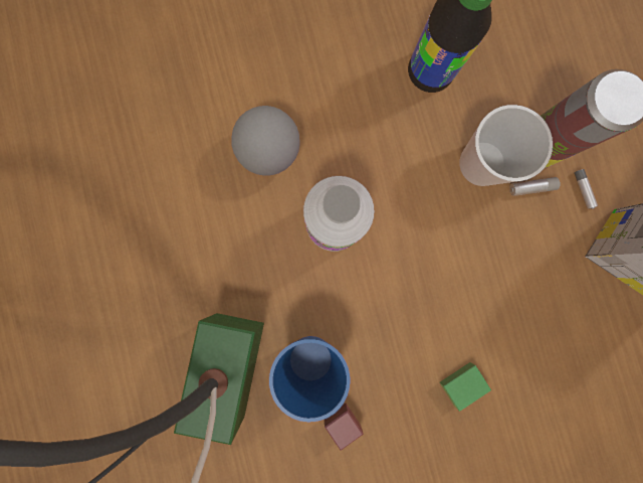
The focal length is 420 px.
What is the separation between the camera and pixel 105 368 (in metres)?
0.458

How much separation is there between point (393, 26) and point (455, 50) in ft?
0.416

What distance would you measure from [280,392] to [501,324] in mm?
254

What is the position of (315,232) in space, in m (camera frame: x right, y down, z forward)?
(-0.005, -0.008, 0.376)

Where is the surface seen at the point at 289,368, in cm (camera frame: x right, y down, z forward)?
(-3.3, 13.4, 44.8)

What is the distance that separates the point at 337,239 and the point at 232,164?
17.6 centimetres

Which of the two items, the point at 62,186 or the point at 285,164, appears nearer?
the point at 285,164

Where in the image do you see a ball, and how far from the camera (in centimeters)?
[265, 140], 40.8 centimeters

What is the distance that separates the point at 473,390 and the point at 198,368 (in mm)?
281

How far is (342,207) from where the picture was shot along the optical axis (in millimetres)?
341

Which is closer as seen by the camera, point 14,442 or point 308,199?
point 14,442

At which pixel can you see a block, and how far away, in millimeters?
(465, 386), 446 millimeters

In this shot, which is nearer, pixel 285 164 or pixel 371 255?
pixel 285 164

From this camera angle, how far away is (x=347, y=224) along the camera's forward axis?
35.8cm

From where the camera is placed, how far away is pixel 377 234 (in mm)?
473

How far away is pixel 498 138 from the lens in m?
0.463

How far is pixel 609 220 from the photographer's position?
1.553 ft

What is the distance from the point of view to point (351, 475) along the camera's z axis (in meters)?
0.454

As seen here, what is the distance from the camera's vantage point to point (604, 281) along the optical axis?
473mm

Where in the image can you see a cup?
(506, 147)
